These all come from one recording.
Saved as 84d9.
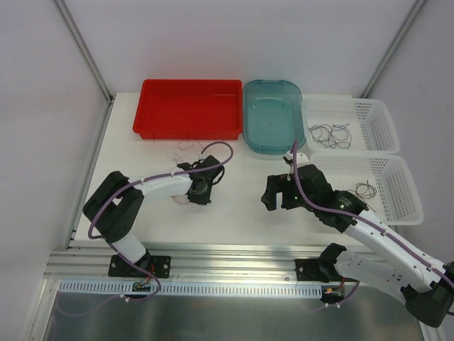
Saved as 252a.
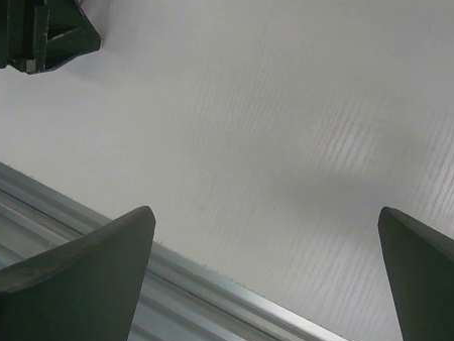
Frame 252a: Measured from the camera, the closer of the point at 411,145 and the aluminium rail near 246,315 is the point at 411,145.
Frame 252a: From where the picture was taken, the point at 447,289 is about 88 mm away.
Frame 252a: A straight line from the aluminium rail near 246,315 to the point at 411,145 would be 189 mm long.
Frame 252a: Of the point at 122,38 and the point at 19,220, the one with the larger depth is the point at 19,220.
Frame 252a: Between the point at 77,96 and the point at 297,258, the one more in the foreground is the point at 297,258.
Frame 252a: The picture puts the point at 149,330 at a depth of 355 mm.
